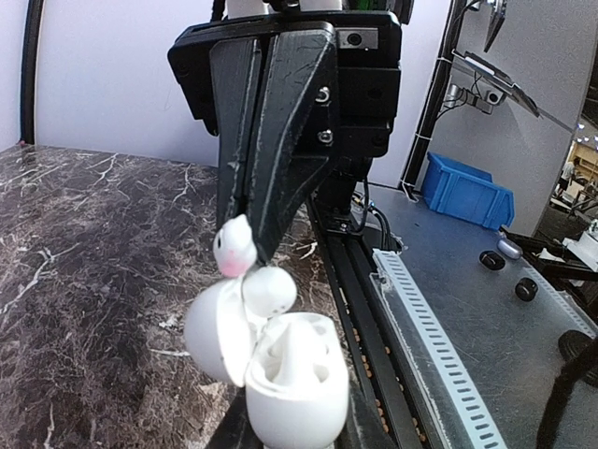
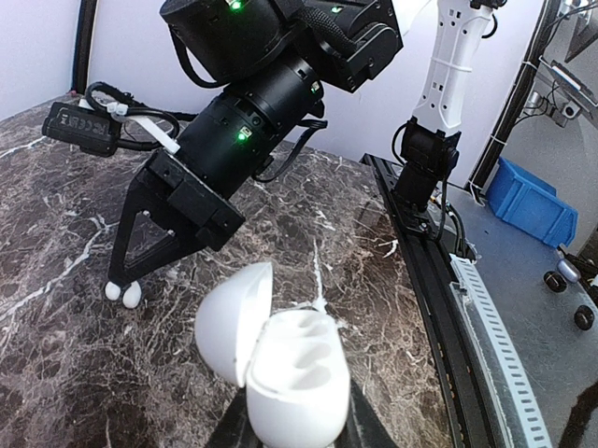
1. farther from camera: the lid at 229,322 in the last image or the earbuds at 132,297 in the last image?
earbuds
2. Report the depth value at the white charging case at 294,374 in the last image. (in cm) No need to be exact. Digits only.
6
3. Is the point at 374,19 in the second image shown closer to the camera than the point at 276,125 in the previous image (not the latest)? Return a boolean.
false
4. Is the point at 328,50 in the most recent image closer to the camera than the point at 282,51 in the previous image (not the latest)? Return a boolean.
false
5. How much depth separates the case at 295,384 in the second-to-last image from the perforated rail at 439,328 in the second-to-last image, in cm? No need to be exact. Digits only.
27
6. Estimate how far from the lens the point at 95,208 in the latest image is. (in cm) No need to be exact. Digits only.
30
